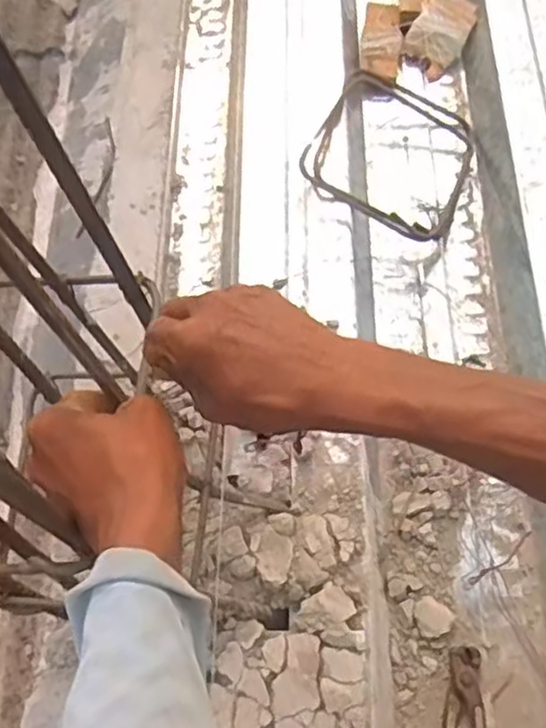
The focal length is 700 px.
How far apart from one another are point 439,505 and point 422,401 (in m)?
0.372

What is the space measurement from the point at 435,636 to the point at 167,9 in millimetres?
941

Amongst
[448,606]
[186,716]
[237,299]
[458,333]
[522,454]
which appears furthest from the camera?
[458,333]

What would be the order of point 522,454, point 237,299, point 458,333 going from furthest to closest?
1. point 458,333
2. point 237,299
3. point 522,454

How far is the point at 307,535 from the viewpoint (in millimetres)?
632

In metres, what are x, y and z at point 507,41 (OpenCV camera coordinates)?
(0.326, -0.447, 0.966)

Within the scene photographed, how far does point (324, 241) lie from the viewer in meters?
0.805

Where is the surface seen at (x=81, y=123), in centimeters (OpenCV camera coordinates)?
(-48.3, -60.8, 182.5)

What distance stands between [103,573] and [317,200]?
60.1cm

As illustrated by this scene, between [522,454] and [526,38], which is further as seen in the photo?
[526,38]

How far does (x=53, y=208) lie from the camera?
1729 mm

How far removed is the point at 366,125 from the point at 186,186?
0.878 ft

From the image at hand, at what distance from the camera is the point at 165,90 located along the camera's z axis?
3.269 ft

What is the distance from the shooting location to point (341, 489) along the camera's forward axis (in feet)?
2.168

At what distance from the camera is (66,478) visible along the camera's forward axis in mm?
383

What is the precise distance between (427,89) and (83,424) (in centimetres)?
82.4

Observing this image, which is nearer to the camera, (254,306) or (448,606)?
(254,306)

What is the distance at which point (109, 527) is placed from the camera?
14.07 inches

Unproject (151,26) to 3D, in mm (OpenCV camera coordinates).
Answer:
(-178, -496, 1059)

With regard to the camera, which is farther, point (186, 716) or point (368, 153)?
point (368, 153)

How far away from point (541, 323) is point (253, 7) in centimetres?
63.0

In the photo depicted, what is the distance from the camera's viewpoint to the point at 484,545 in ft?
2.230

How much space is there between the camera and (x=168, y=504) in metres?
0.362
